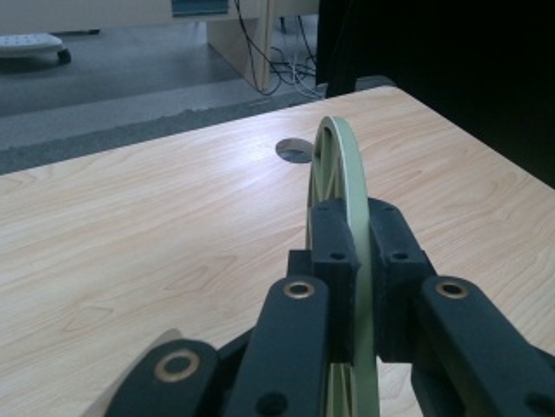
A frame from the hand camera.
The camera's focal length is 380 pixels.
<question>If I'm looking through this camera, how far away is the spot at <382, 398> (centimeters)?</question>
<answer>24.6 centimeters</answer>
